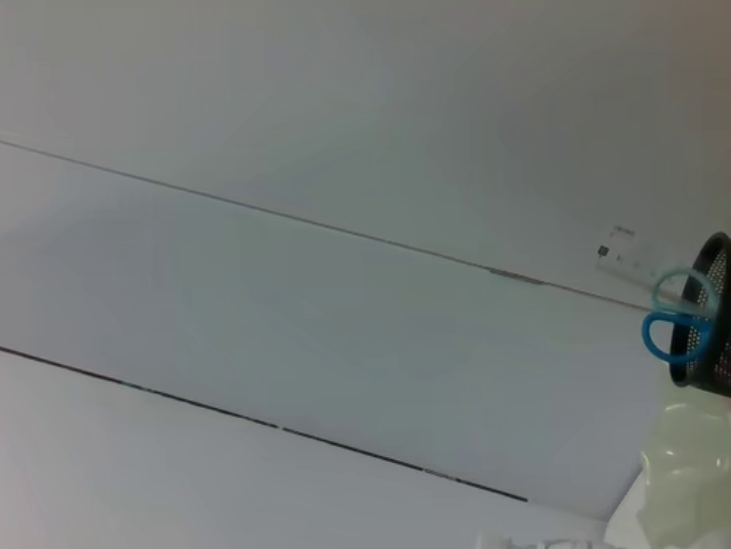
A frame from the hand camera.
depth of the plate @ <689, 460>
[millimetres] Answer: 667 mm
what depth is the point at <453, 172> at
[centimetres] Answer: 70.6 cm
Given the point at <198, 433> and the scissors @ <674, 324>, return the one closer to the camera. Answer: The scissors @ <674, 324>
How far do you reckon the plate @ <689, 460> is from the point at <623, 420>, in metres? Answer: 0.227 m
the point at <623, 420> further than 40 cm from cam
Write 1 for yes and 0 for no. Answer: 1
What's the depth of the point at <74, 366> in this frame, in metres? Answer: 1.136 m
